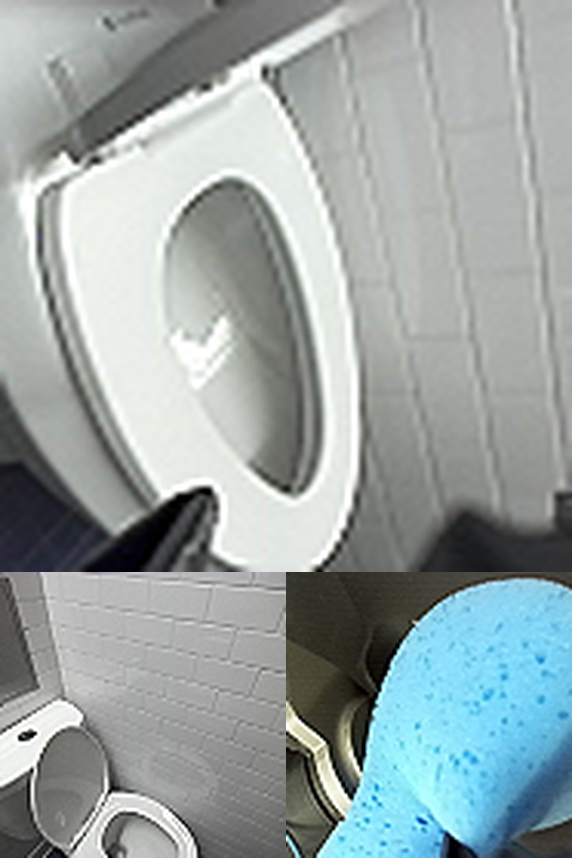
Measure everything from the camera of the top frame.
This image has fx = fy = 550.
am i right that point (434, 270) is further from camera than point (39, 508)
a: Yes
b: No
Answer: b
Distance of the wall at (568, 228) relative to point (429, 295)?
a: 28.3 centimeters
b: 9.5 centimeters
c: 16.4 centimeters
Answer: c
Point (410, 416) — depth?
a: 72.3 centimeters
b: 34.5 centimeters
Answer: a
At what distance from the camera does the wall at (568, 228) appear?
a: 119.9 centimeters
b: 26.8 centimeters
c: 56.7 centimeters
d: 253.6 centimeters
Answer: c
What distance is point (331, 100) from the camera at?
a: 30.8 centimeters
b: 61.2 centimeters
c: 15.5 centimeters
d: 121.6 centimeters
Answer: b
